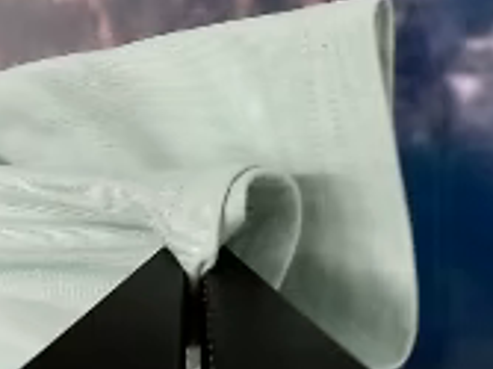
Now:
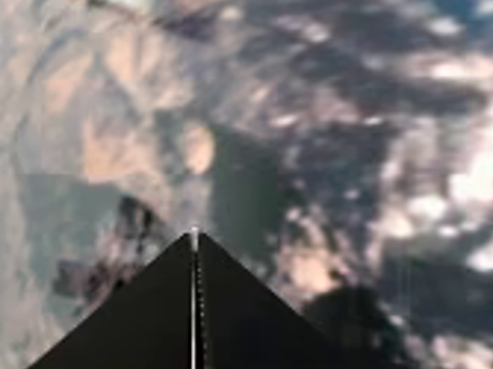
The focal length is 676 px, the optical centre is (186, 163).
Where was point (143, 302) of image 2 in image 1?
on the gripper
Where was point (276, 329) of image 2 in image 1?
on the gripper
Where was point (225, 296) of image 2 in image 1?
on the gripper
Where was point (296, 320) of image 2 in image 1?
on the gripper
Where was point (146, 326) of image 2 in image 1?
on the gripper
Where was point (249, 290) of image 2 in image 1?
on the gripper
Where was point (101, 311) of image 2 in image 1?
on the gripper
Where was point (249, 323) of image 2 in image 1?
on the gripper
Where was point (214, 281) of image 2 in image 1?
on the gripper
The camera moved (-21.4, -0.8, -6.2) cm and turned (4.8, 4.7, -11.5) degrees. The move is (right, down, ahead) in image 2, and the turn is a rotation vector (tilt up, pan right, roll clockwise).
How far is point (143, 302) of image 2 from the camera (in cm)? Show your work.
In image 1: it moves with the camera, so can't triangulate
Depth ≈ 14.6 cm
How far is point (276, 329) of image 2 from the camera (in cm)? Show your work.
In image 1: it moves with the camera, so can't triangulate
Depth ≈ 13.4 cm
